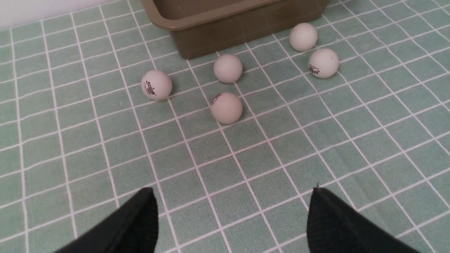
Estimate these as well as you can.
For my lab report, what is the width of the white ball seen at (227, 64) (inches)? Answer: 1.6
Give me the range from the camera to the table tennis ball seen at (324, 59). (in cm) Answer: 42.5
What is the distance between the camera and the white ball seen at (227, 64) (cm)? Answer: 42.3
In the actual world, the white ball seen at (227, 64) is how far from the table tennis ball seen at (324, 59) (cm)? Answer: 13.0
